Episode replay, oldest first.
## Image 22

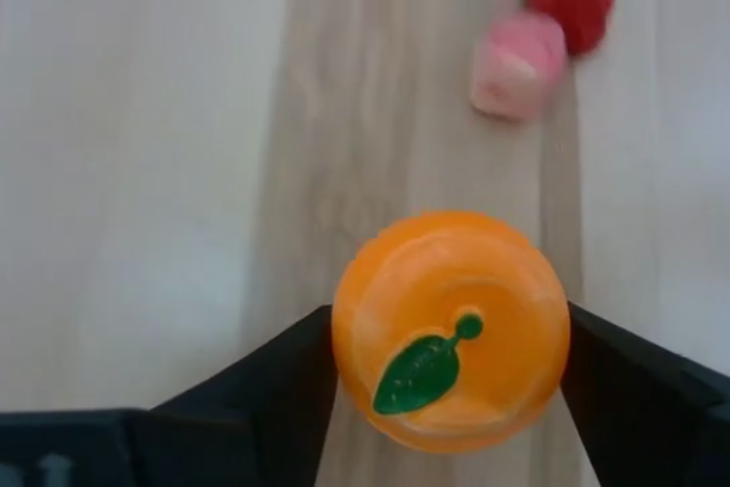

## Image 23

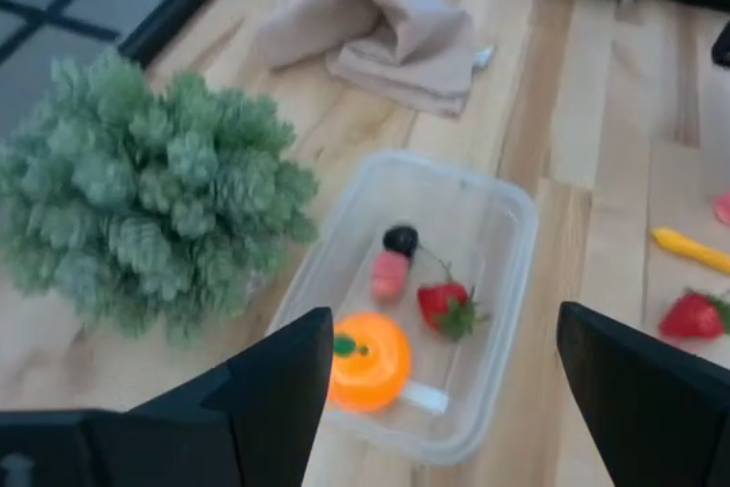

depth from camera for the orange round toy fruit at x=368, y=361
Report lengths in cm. around 23.2 cm
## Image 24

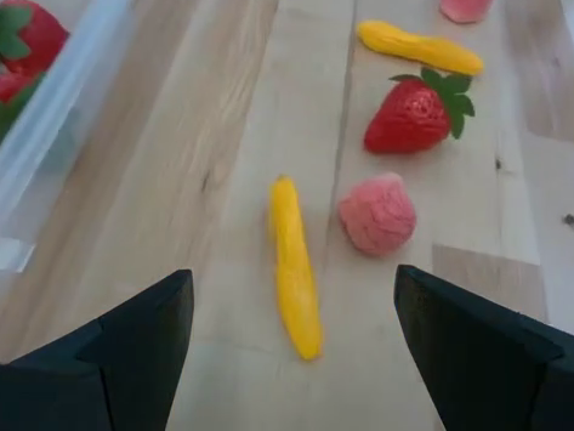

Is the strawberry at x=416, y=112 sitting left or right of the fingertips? right
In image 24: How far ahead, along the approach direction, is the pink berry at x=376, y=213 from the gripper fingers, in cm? around 3.8 cm
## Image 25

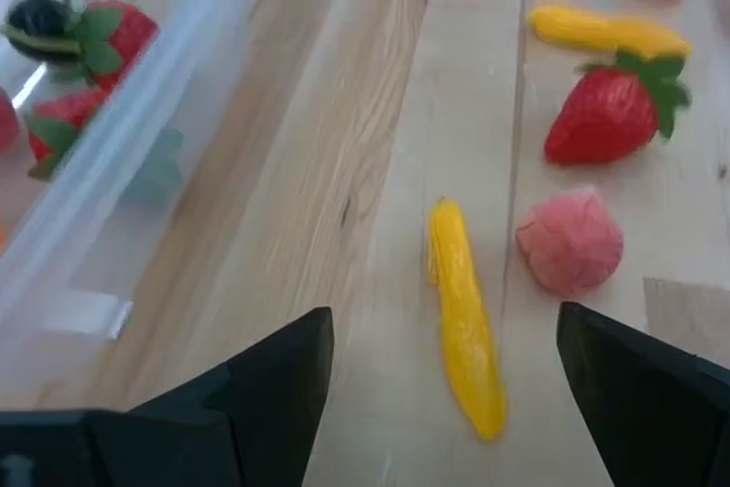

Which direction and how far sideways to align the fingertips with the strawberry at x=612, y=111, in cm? right 5.7 cm
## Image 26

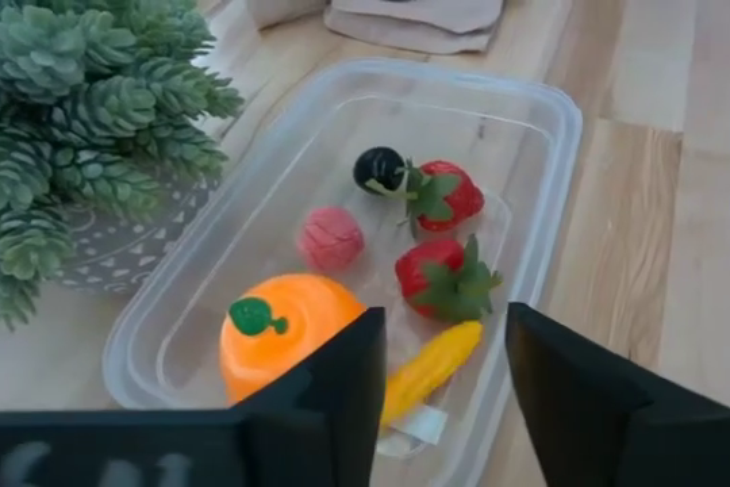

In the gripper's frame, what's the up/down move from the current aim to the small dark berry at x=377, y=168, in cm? up 1.9 cm
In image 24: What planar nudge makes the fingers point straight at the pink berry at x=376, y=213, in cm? right 3.4 cm, up 0.8 cm
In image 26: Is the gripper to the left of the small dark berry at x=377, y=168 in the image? nope
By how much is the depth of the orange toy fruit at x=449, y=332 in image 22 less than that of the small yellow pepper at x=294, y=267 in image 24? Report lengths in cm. 6.0 cm
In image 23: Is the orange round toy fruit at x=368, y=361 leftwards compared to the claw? yep
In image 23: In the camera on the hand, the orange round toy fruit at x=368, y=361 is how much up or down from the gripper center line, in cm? down 8.0 cm
